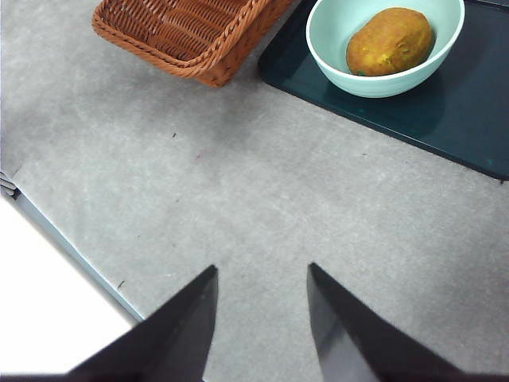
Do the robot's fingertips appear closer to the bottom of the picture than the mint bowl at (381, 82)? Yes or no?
Yes.
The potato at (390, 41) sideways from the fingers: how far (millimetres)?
103 millimeters to the right.
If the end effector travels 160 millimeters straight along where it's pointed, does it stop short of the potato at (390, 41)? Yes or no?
Yes.
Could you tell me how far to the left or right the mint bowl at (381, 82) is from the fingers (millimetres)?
90 millimeters to the right.
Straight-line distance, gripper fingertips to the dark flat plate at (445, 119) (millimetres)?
247 millimeters.
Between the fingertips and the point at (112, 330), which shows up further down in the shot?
The point at (112, 330).
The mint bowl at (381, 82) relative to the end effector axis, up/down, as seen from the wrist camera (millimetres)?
50 millimeters up.
